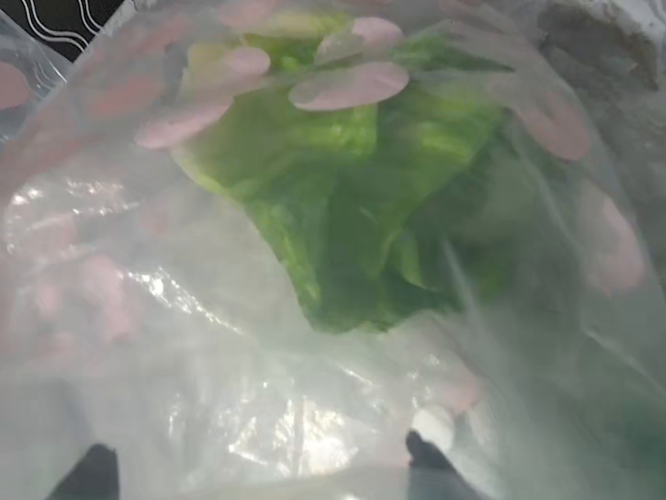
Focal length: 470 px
Q: Estimate the true distance between the surface at <456, 1> and the surface at <466, 455>. (Unit: mm) Format: JSON
A: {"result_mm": 210}
Q: Measure how far the surface at <305, 455> and the surface at <259, 403> are from each other. (Unit: mm) Format: JSON
A: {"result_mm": 22}
Q: Give me the range from the camera to the surface at <456, 1>. (Unit: mm) Format: JSON
A: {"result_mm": 257}
Q: Need to know if the surface at <662, 64> is further from the camera than the surface at <259, 403>. Format: JSON
A: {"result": true}
Q: depth of the surface at <305, 455>
(Unit: mm) Format: JSON
A: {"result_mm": 162}
Q: Find the depth of the surface at <617, 25>. (Unit: mm) Format: JSON
A: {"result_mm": 224}
